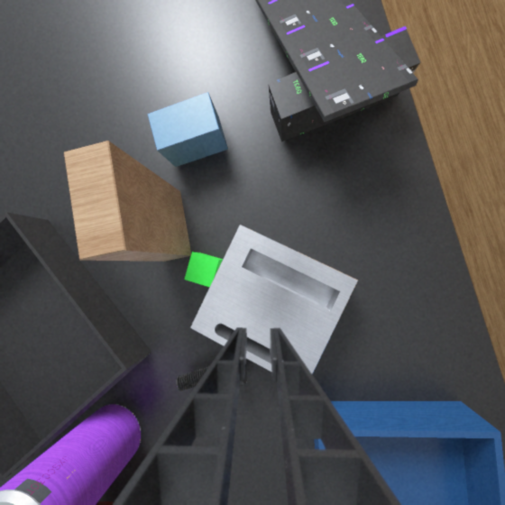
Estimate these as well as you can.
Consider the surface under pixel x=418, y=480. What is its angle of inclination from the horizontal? 0°
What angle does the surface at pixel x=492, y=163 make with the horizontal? 90°
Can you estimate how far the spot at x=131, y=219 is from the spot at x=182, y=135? 12.0 cm
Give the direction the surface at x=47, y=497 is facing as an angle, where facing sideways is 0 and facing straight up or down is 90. 0°
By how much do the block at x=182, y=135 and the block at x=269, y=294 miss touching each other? 9.8 cm
